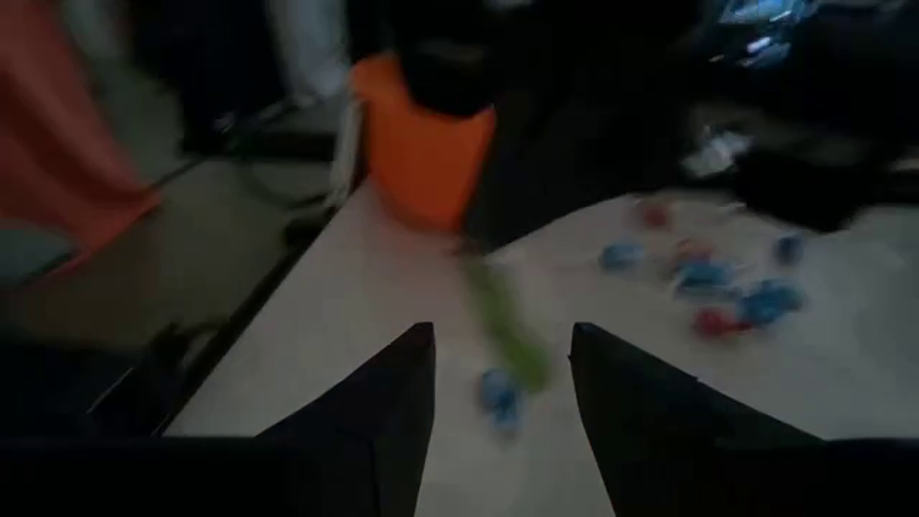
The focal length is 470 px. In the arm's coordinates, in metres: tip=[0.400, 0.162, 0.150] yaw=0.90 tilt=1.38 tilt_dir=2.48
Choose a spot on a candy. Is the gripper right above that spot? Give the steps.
Candy: pixel (506, 323)
Going straight down, the gripper lands: below the image
Error right in the image ≈ 0.018 m
Error up in the image ≈ 0.194 m
Image right, in the arm's axes = (cos(yaw), sin(yaw)) = (cos(0.90), sin(0.90)) = (0.622, 0.783)
Image up, in the arm's axes = (-sin(yaw), cos(yaw)) = (-0.783, 0.622)
Move = error right × image right + error up × image up = 0.018 × (0.622, 0.783) + 0.194 × (-0.783, 0.622) = (-0.141, 0.135) m
Goal = tip + move = (0.400, 0.162) + (-0.141, 0.135) = (0.259, 0.297) m
Length of the move = √((-0.141)² + 0.135²) = 0.195 m
Lined up (within 0.02 m)? 0.195 ≥ 0.02, so no
